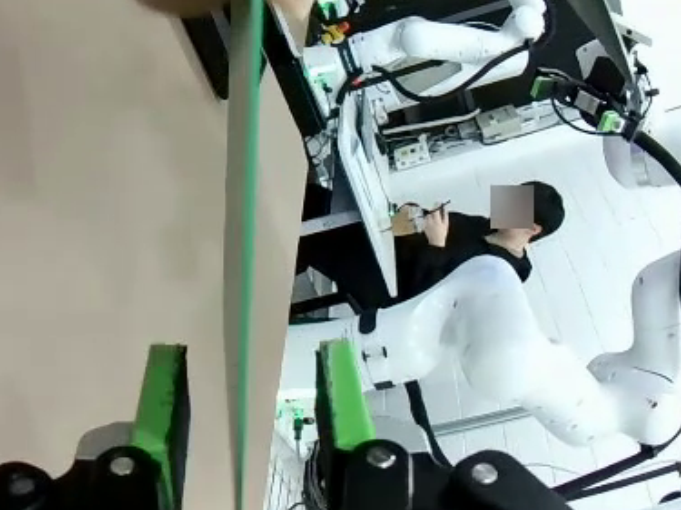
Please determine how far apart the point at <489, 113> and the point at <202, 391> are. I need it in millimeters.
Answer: About 5187 mm, straight-line.
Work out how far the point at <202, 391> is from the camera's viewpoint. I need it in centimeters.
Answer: Approximately 44.8 cm.
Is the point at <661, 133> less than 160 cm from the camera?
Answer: Yes
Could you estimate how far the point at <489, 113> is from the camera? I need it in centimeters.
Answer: Depth: 529.9 cm.
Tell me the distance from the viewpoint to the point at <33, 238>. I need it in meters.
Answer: I'd say 0.306 m.
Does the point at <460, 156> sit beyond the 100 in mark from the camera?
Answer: Yes
